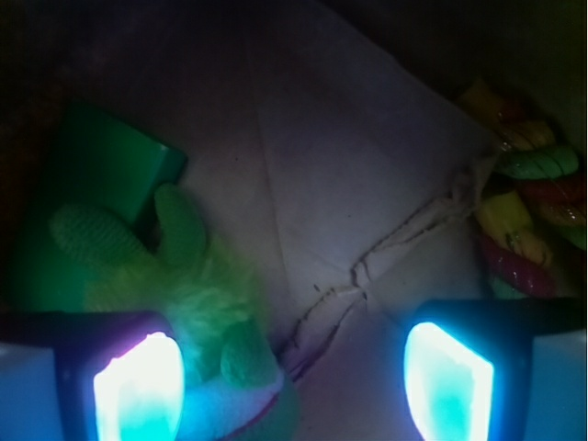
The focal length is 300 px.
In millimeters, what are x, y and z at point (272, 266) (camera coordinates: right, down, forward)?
(-2, 13, 91)

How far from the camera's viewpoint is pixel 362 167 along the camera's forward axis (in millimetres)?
90

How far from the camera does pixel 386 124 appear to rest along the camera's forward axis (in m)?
0.087

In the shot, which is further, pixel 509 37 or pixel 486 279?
pixel 486 279

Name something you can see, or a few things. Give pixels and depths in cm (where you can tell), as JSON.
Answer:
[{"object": "green animal", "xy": [197, 294]}, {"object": "striped rope toy", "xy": [528, 202]}, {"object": "dark green block", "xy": [101, 175], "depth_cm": 8.0}]

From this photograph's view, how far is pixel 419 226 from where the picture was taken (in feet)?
0.290

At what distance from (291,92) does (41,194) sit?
0.255 ft

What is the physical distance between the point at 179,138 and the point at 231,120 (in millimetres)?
16

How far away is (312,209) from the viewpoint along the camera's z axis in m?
0.091

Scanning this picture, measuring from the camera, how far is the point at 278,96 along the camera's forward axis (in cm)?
8.9

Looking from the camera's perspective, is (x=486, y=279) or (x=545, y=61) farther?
(x=486, y=279)

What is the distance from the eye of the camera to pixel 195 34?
0.285 feet

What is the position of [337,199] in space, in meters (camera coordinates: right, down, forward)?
(0.017, -0.007, 0.091)

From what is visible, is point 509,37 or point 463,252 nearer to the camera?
point 509,37

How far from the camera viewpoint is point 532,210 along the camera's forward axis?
81mm

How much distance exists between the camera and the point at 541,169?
2.88 inches

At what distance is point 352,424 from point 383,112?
0.321 feet

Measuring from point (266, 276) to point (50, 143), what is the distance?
74mm
